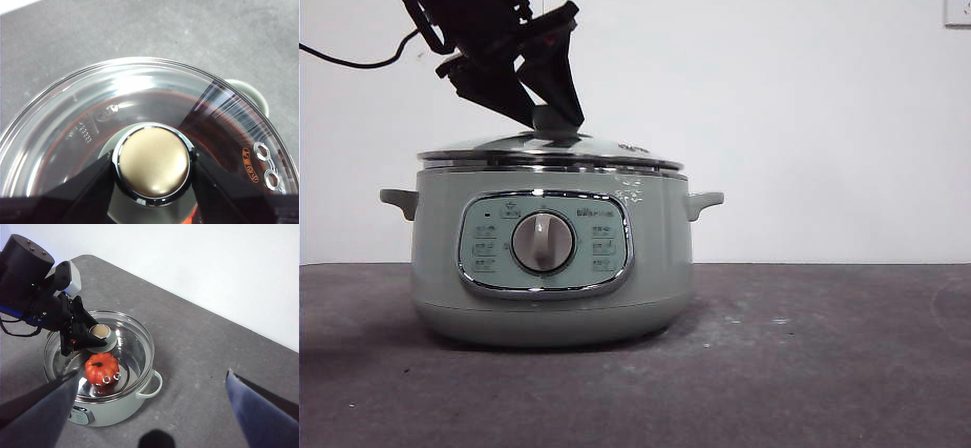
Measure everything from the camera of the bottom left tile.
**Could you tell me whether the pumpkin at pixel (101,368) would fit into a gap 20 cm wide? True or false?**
True

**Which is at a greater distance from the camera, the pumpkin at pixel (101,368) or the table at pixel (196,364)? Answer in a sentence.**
Checking the pumpkin at pixel (101,368) against the table at pixel (196,364), the farther from the camera turns out to be the table.

